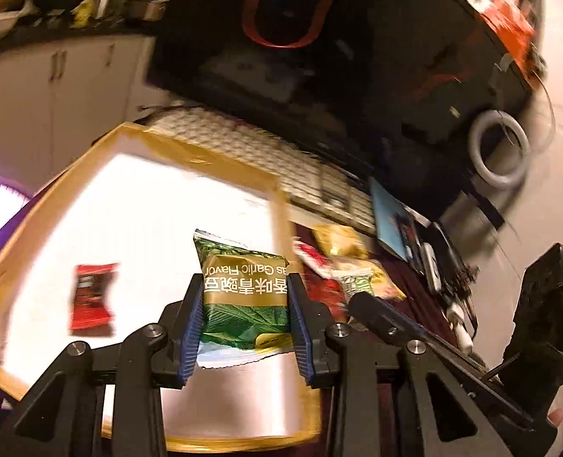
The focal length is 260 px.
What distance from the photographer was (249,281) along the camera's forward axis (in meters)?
0.114

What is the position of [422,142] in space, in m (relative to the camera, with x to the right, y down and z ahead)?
(0.284, -0.163, 0.447)

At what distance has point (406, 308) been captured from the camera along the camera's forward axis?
358mm

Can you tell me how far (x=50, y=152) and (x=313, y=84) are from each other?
123.0 centimetres

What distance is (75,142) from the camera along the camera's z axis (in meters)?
1.020

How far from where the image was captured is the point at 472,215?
1.638 feet

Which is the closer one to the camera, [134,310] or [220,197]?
[134,310]

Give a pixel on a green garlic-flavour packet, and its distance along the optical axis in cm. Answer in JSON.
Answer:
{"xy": [243, 295], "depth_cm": 10.9}

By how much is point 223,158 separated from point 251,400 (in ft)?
0.926

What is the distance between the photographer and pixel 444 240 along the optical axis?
452mm

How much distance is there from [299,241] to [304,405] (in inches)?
8.30

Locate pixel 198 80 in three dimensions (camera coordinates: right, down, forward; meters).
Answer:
(-0.137, -0.256, 0.385)

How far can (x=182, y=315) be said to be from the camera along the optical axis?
0.275ft

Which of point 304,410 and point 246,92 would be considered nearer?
point 304,410

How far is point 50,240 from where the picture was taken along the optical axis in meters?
0.161

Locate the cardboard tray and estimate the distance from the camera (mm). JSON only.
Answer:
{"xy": [190, 155], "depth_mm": 320}

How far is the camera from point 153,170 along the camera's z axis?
0.985ft

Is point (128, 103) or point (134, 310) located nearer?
point (134, 310)
